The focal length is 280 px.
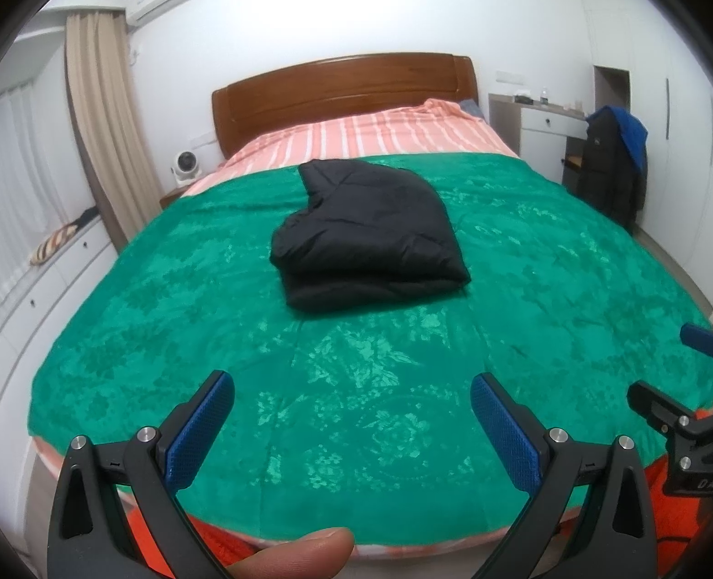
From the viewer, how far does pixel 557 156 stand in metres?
1.428

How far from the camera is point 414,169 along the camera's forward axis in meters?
0.889

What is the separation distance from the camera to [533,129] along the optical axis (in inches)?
53.49

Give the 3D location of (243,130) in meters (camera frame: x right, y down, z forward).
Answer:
(-0.820, -1.163, 1.695)

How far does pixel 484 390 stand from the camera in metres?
0.103

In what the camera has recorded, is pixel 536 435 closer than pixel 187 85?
Yes

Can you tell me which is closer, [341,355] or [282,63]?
[341,355]

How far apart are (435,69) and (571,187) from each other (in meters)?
1.239

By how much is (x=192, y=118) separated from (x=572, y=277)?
8.040 feet

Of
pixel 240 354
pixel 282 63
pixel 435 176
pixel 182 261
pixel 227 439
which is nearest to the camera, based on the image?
pixel 227 439

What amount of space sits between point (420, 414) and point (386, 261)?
19.3cm

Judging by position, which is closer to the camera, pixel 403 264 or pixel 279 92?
pixel 403 264

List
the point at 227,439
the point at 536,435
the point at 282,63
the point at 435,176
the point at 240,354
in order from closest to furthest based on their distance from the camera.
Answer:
the point at 536,435 → the point at 227,439 → the point at 240,354 → the point at 435,176 → the point at 282,63

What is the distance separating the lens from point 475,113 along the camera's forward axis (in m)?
1.517

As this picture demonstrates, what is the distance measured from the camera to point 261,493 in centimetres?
21.2

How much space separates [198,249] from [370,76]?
64.10 inches

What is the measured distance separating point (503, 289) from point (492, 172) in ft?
2.053

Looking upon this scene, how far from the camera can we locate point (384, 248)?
0.357m

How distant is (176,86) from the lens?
1.430 metres

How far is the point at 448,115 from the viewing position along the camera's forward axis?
5.056 feet

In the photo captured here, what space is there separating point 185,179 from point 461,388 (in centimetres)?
230.8

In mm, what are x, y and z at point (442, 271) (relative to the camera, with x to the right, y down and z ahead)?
(118, -24, 373)

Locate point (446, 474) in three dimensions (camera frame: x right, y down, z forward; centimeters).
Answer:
(8.6, 17.4, 21.4)
